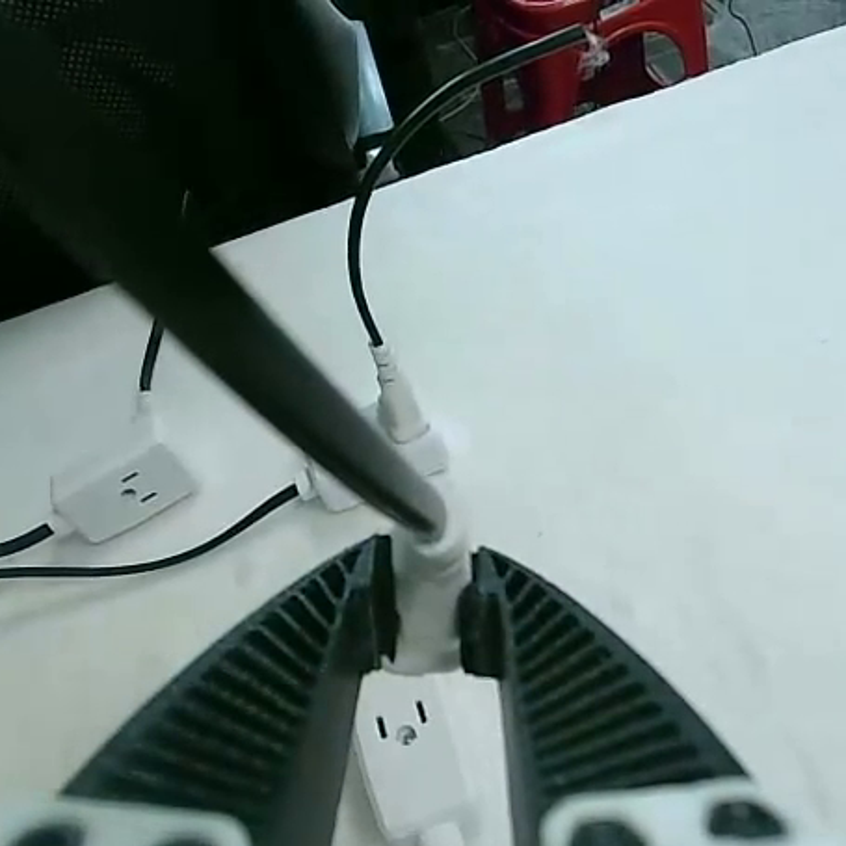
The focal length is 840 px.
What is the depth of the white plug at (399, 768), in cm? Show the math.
Real size ≈ 2.7 cm
Edge pixels: (365, 779), (458, 752)
Size in the image = sqrt((458 - 365)^2 + (779 - 752)^2) = 97 px
Depth = focal length * real size / size in the image = 840 * 2.7 / 97 = 23.4 cm
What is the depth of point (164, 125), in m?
0.432
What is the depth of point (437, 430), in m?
0.323
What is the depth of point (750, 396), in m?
0.297
